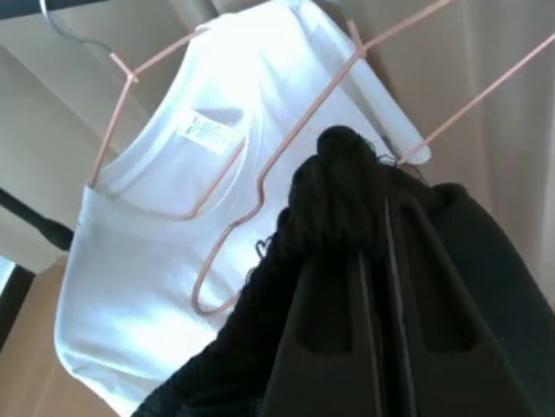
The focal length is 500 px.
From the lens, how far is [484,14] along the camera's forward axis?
56.2 cm

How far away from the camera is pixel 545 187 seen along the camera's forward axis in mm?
779

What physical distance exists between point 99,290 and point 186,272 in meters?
0.09

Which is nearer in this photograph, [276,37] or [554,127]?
[276,37]

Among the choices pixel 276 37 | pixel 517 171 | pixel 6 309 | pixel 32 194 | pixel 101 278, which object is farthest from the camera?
pixel 6 309

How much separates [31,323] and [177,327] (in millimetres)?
1600

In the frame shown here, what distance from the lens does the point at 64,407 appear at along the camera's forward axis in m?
1.59

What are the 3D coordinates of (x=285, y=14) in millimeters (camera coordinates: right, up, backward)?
(10, 187, -484)

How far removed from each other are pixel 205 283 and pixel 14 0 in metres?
0.29

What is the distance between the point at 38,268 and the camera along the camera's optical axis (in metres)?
1.86

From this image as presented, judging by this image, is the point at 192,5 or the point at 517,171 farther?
the point at 517,171

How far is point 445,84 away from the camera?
2.184 ft

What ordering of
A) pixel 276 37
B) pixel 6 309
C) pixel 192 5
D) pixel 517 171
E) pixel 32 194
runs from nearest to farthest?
pixel 276 37, pixel 192 5, pixel 517 171, pixel 32 194, pixel 6 309

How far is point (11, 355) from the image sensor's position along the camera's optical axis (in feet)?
5.88

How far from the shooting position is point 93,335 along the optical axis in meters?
0.43

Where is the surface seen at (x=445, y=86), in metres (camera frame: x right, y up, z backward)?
(0.234, 0.169, -0.668)

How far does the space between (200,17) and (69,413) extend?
1.40 m

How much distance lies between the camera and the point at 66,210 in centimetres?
137.0

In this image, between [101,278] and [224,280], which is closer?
[101,278]

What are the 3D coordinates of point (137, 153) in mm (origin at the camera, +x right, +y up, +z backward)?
(-113, 45, -426)

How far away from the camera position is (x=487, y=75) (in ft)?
2.14

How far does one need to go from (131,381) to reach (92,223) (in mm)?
161

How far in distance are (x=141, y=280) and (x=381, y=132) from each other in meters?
0.37
